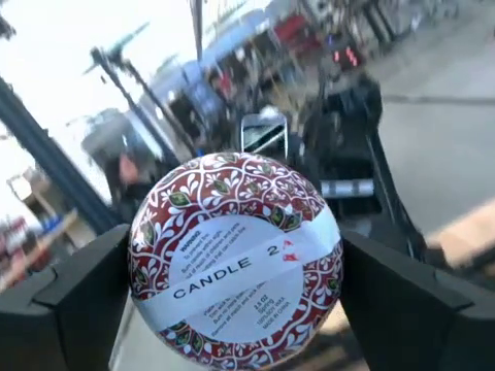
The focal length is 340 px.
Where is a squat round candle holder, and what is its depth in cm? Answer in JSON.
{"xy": [234, 257], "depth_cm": 8.7}
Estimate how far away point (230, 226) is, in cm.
8.7
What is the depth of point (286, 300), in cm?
8.7
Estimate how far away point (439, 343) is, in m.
0.062
